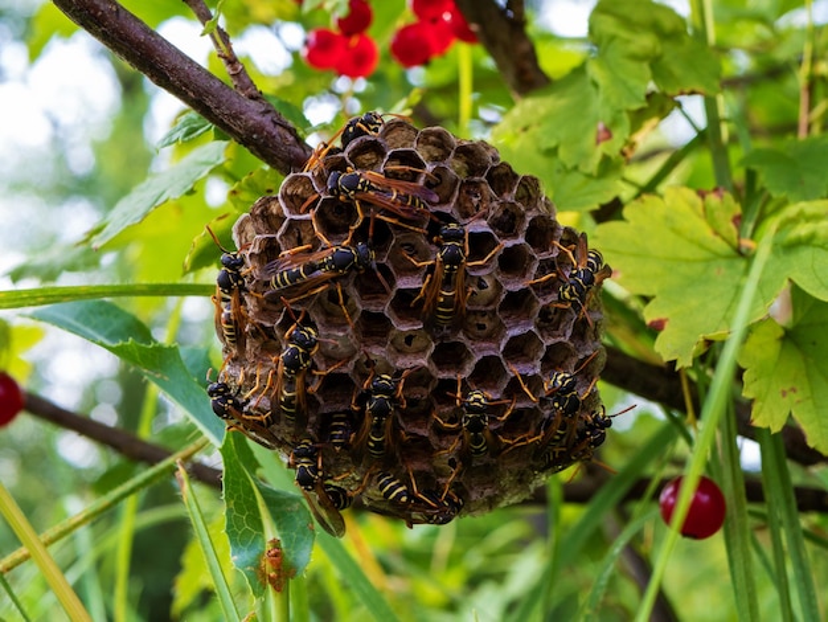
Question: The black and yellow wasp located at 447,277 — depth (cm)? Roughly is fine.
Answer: 17 cm

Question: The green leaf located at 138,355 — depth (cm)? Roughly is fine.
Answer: 22 cm

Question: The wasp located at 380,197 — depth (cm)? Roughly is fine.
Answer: 17 cm

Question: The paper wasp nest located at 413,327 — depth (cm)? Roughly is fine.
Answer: 18 cm

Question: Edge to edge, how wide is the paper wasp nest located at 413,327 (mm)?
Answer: 52 mm

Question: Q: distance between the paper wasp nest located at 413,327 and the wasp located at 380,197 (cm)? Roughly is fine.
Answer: 2 cm

